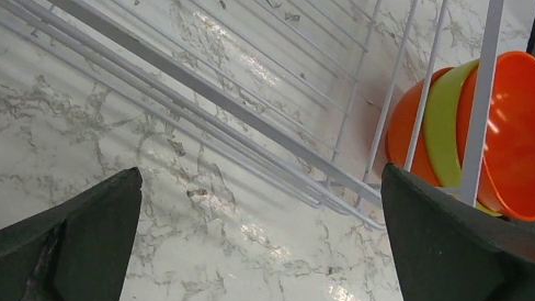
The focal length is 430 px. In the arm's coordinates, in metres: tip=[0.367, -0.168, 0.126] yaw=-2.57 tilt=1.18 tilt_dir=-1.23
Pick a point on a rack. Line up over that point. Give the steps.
Rack: at (242, 47)
Spot straight below the gripper: (163, 198)
Offset right in the image ≈ 0.050 m
Offset up in the image ≈ 0.104 m
Image right, in the arm's axes = (cos(yaw), sin(yaw)) = (cos(-2.57), sin(-2.57)) = (-0.841, -0.541)
Image up, in the arm's axes = (-sin(yaw), cos(yaw)) = (0.541, -0.841)
Move = offset right · image right + offset up · image up = 0.050 · (-0.841, -0.541) + 0.104 · (0.541, -0.841) = (0.014, -0.115) m
New position = tip + move = (0.367, -0.168) + (0.014, -0.115) = (0.381, -0.283) m
Distance to move = √(0.014² + (-0.115)²) = 0.116 m
Already lined up (within 0.02 m)? 0.116 ≥ 0.02, so no
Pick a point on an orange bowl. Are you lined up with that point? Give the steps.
Orange bowl: at (525, 155)
Spot straight below the gripper: (163, 198)
Offset right in the image ≈ 0.251 m
Offset up in the image ≈ 0.034 m
Image right, in the arm's axes = (cos(yaw), sin(yaw)) = (cos(-2.57), sin(-2.57)) = (-0.841, -0.541)
Image up, in the arm's axes = (-sin(yaw), cos(yaw)) = (0.541, -0.841)
Move = offset right · image right + offset up · image up = 0.251 · (-0.841, -0.541) + 0.034 · (0.541, -0.841) = (-0.193, -0.164) m
New position = tip + move = (0.367, -0.168) + (-0.193, -0.164) = (0.174, -0.332) m
Distance to move = √((-0.193)² + (-0.164)²) = 0.253 m
Lined up (within 0.02 m)? 0.253 ≥ 0.02, so no
